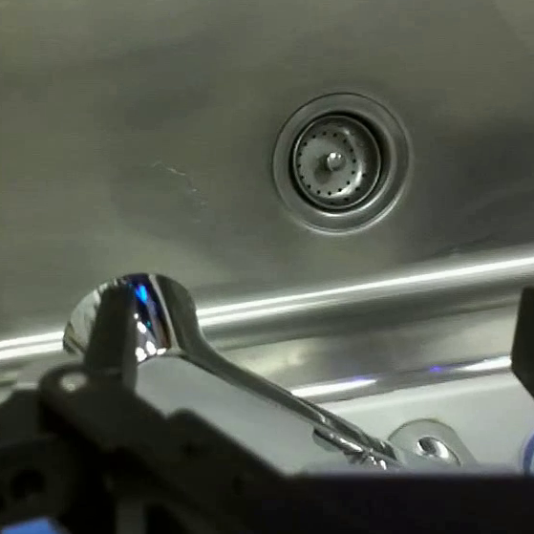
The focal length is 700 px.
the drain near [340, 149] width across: 11.4cm
